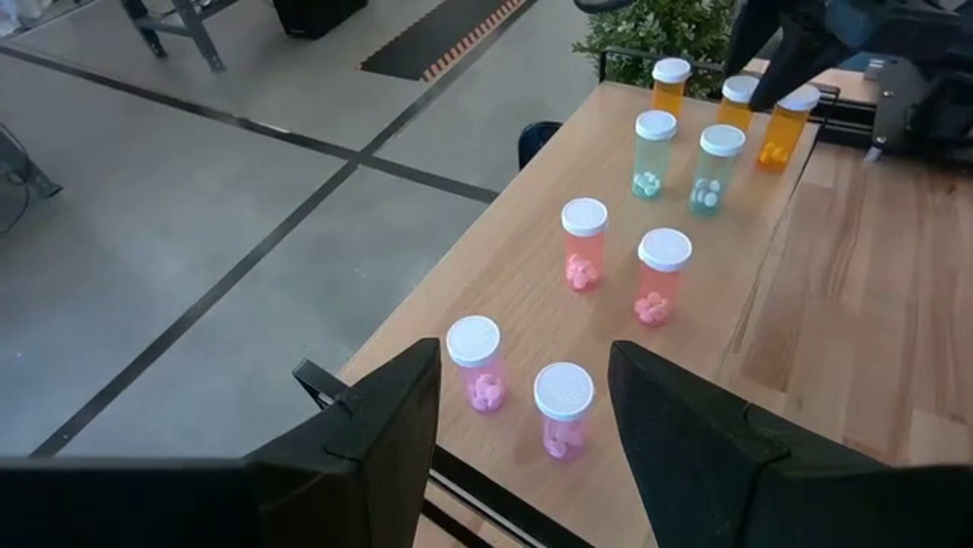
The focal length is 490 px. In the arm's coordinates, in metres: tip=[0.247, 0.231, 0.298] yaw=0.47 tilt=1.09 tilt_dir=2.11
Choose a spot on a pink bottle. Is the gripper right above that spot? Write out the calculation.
Pink bottle: at (666, 245)
Spot straight below the gripper: (556, 535)
Offset right in the image: about 0.072 m
Offset up in the image: about 0.133 m
Image right, in the arm's axes = (cos(yaw), sin(yaw)) = (cos(0.47), sin(0.47)) = (0.892, 0.453)
Image up, in the arm's axes = (-sin(yaw), cos(yaw)) = (-0.453, 0.892)
Move = offset right * image right + offset up * image up = 0.072 * (0.892, 0.453) + 0.133 * (-0.453, 0.892) = (0.004, 0.151) m
New position = tip + move = (0.247, 0.231) + (0.004, 0.151) = (0.251, 0.382) m
Distance to move = sqrt(0.004^2 + 0.151^2) = 0.151 m
Lined up (within 0.02 m)? 0.151 >= 0.02, so no
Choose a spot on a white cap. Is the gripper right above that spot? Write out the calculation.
White cap: at (563, 382)
Spot straight below the gripper: (556, 535)
Offset right in the image: about 0.009 m
Offset up in the image: about 0.055 m
Image right, in the arm's axes = (cos(yaw), sin(yaw)) = (cos(0.47), sin(0.47)) = (0.892, 0.453)
Image up, in the arm's axes = (-sin(yaw), cos(yaw)) = (-0.453, 0.892)
Move = offset right * image right + offset up * image up = 0.009 * (0.892, 0.453) + 0.055 * (-0.453, 0.892) = (-0.017, 0.053) m
New position = tip + move = (0.247, 0.231) + (-0.017, 0.053) = (0.230, 0.284) m
Distance to move = sqrt((-0.017)^2 + 0.053^2) = 0.056 m
Lined up (within 0.02 m)? 0.056 >= 0.02, so no
